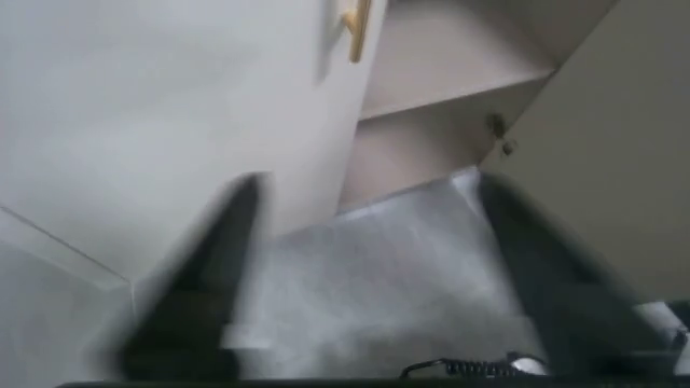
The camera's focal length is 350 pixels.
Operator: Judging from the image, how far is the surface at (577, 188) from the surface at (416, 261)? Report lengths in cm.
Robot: 37.4 centimeters
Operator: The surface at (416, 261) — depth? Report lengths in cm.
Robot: 86.1 centimeters
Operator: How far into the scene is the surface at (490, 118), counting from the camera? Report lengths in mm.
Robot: 781 millimeters
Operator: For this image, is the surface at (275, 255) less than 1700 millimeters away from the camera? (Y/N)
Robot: Y
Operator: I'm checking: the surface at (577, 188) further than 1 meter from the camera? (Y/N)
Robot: N
